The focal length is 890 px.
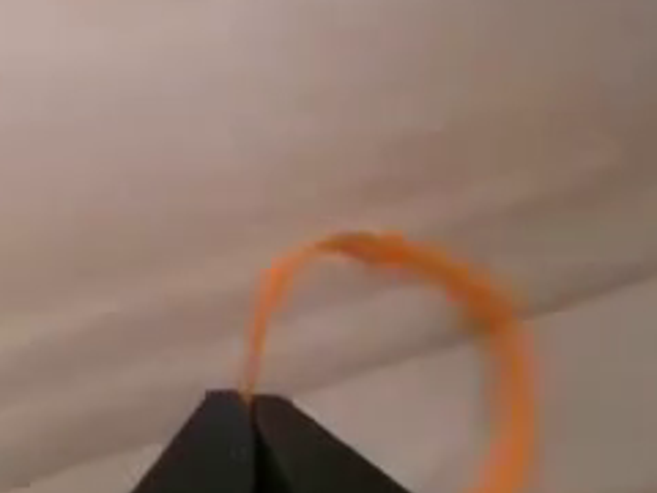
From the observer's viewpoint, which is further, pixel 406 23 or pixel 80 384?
pixel 406 23

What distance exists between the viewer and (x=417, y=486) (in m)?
0.143

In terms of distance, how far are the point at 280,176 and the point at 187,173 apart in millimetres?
16

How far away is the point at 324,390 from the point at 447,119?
0.053 meters

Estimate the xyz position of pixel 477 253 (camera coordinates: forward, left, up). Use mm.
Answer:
(157, -24, -1)

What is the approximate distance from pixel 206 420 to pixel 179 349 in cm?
4.5

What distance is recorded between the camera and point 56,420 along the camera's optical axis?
130 millimetres

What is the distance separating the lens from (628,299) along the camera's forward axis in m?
0.162

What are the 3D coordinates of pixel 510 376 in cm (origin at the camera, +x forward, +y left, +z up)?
(15.2, -2.9, -2.2)

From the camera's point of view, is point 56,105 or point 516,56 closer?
point 56,105

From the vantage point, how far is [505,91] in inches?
6.56

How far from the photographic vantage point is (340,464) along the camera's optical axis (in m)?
0.084

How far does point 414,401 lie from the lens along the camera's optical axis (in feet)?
0.482

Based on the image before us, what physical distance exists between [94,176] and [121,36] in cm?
2.6

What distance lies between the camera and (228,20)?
0.509ft

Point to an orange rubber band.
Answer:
[513,395]

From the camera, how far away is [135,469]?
0.431 feet
